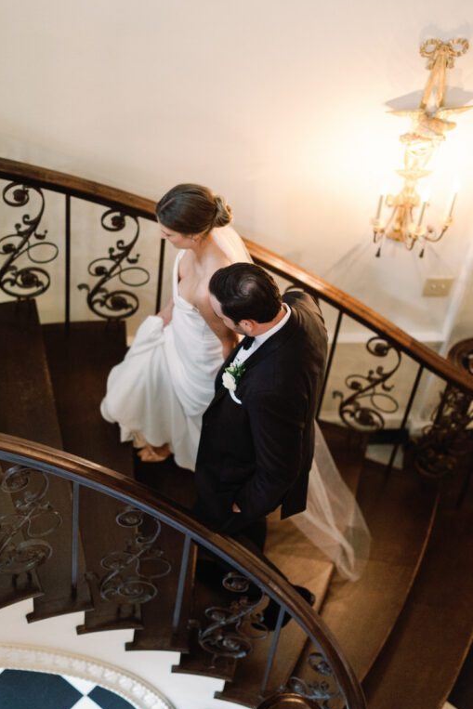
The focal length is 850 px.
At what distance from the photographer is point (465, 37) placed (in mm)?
3862

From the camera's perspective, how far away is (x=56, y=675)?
13.5ft

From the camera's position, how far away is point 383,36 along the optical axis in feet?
12.5

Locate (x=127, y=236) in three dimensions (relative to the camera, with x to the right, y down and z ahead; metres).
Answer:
(-0.55, -0.60, 4.32)

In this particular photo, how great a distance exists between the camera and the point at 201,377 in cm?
340

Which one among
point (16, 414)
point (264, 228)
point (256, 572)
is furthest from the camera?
point (264, 228)

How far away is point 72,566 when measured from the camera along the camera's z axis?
2.99 m

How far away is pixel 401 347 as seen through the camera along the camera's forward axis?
403cm

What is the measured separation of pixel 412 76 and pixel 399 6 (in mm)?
334

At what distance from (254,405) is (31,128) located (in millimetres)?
1854

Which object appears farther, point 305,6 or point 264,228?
point 264,228

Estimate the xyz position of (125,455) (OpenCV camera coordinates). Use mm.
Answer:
(-486, 445, 3714)

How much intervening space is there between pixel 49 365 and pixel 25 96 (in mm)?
1234

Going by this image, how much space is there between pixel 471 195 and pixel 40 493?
2749 millimetres

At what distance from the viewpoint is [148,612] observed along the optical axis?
332 cm

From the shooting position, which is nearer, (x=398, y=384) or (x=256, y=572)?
(x=256, y=572)

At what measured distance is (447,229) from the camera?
177 inches

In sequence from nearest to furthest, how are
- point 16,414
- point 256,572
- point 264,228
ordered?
point 256,572 → point 16,414 → point 264,228

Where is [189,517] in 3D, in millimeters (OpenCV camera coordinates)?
(-157, 540, 2809)

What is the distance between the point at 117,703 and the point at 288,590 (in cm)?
164

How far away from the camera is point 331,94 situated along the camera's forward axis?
3.97m

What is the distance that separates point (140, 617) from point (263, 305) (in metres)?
1.33

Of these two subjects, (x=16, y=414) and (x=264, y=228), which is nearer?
(x=16, y=414)
